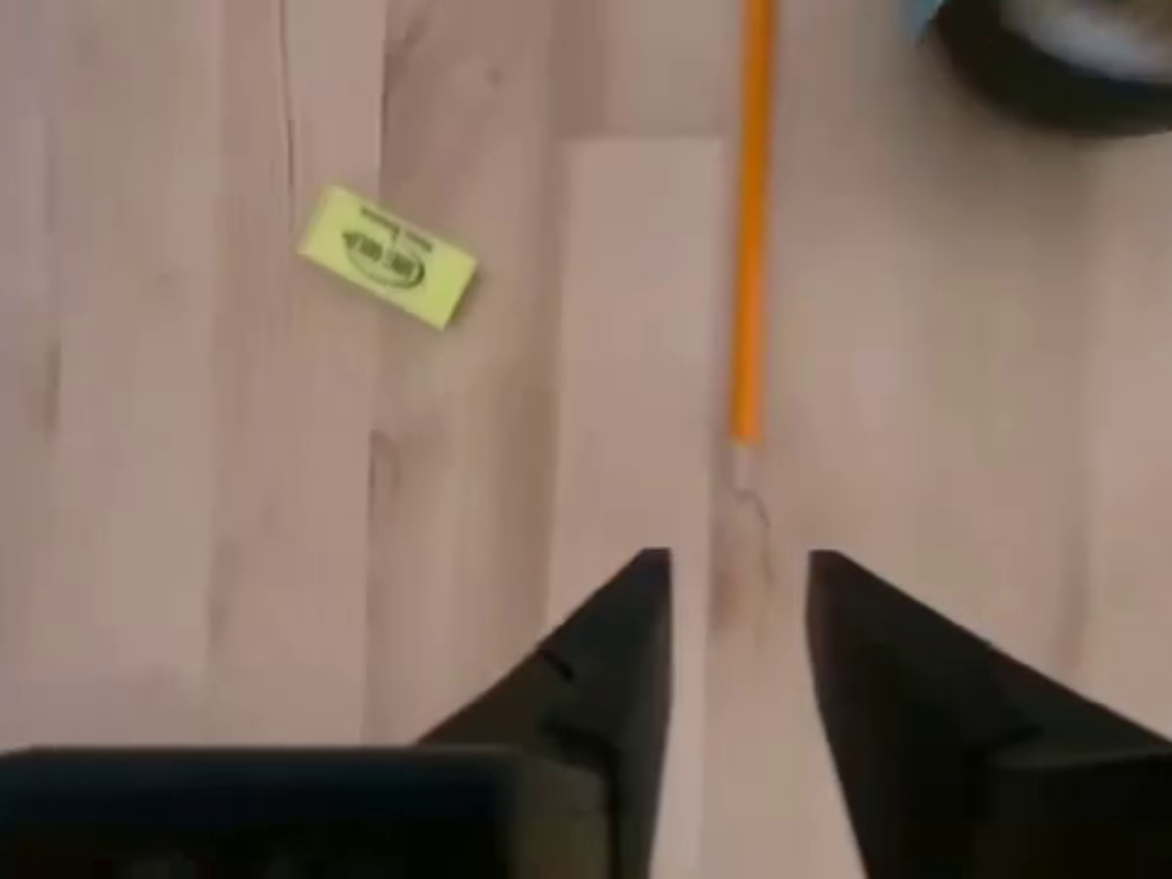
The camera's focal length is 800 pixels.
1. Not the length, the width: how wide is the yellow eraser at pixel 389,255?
2.0 centimeters
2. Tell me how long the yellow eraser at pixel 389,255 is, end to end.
4.7 centimeters
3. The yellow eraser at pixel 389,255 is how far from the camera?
20.8 centimeters
